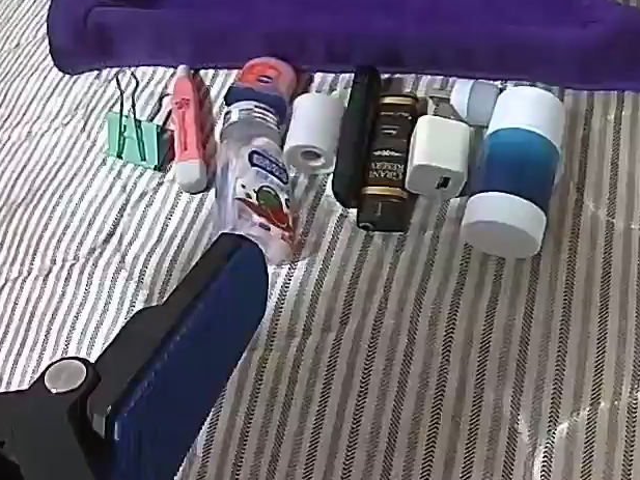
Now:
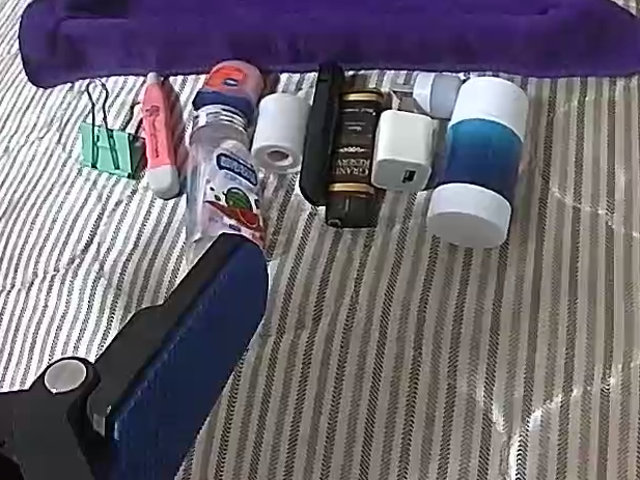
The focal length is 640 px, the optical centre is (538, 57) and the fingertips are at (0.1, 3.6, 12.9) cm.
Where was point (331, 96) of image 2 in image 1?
[366, 99]
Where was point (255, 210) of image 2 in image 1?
[285, 210]
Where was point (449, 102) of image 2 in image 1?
[487, 109]
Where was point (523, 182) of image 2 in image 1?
[558, 194]
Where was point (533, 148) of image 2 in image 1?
[568, 160]
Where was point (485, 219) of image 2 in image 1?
[520, 229]
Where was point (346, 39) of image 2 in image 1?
[382, 42]
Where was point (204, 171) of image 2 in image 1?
[235, 167]
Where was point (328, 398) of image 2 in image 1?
[352, 403]
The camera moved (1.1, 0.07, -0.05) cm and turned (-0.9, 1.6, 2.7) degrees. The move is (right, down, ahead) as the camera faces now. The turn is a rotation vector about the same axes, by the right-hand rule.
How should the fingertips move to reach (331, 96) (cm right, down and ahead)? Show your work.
In image 1: (366, 99)
Lens distortion: too large to triangulate
Estimated depth ≈ 31.9 cm
Right of the camera ≈ -10.8 cm
Down from the camera ≈ 2.0 cm
Offset = (right, down, depth) − fingertips = (-10.8, 2.0, 31.9) − (0.1, 3.6, 12.9) = (-10.9, -1.6, 19.0) cm
Would closing now pinch that exact spot? no
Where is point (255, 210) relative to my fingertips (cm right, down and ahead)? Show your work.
In image 1: (285, 210)
Lens distortion: too large to triangulate
Estimated depth ≈ 27.7 cm
Right of the camera ≈ -13.5 cm
Down from the camera ≈ 7.3 cm
Offset = (right, down, depth) − fingertips = (-13.5, 7.3, 27.7) − (0.1, 3.6, 12.9) = (-13.6, 3.7, 14.8) cm
Would closing now pinch that exact spot? no
